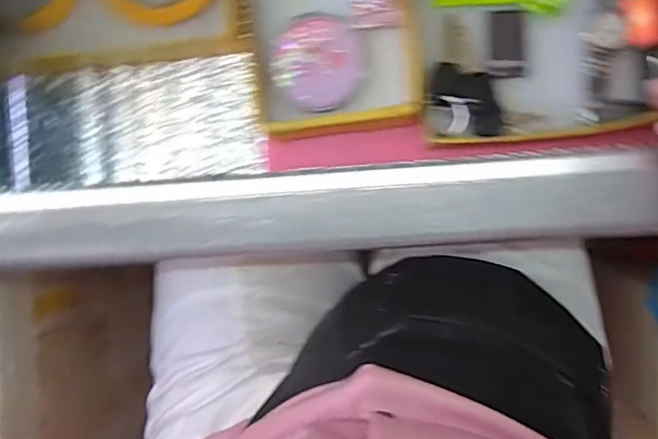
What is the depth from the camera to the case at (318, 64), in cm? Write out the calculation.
Edges: (316, 13), (316, 116)
True span parallel to the image plane ≈ 7.7 cm
Span in pixels = 116 - 13 = 103 px
Focal length ≈ 580 px
Distance = focal length * true span / span in pixels = 580 * 7.7 / 103 = 43.4 cm
